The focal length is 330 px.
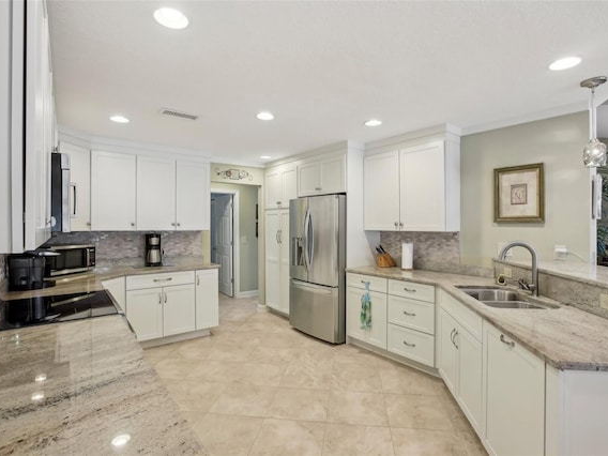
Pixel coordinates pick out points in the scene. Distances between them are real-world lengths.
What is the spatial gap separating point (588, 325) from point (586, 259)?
1.31m

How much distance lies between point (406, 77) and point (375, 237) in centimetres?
221

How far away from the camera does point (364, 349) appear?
359 centimetres

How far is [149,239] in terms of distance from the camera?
3.96 meters

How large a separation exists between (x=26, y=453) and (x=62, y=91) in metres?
2.48

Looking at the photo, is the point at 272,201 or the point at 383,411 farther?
the point at 272,201

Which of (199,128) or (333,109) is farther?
(199,128)

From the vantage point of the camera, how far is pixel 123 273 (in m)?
3.46

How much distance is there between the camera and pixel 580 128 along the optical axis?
102 inches

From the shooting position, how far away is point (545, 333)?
1.53 metres

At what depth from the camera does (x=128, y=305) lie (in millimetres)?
3488

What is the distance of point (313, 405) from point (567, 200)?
262 cm

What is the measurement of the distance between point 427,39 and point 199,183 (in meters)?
3.30

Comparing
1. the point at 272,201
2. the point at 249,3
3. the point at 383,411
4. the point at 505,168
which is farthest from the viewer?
the point at 272,201

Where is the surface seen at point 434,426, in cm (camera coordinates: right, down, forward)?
(89, 135, 222)

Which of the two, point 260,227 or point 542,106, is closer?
point 542,106

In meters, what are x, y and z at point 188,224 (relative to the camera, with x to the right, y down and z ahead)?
(-1.44, -0.05, 4.21)

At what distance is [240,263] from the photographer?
20.2 ft

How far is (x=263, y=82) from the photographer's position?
2.21 meters

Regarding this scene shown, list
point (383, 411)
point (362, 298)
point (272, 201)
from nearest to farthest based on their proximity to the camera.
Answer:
point (383, 411) → point (362, 298) → point (272, 201)

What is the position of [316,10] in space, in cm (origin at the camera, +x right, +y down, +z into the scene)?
(6, -96, 146)

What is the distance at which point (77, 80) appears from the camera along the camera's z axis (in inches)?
87.1

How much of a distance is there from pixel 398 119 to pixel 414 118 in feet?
0.46
